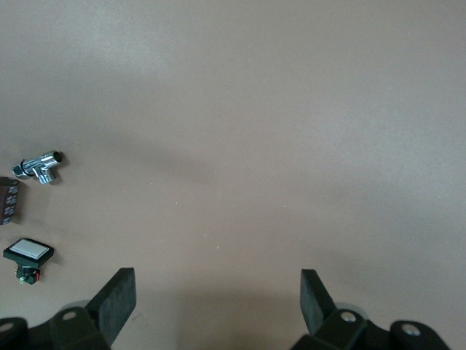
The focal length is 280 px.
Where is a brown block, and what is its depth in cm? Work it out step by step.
Position in the image: (9, 200)
Endpoints: (9, 177), (9, 222)
Apparent size = 222 - 177 = 45 px
Physical size ≈ 6.3 cm
Depth = focal length × physical size / apparent size = 280 × 6.3 / 45 = 39.2 cm
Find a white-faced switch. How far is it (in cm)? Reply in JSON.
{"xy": [28, 252], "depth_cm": 38.7}
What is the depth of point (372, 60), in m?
0.335
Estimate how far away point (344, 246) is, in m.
0.389
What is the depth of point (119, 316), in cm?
13.4
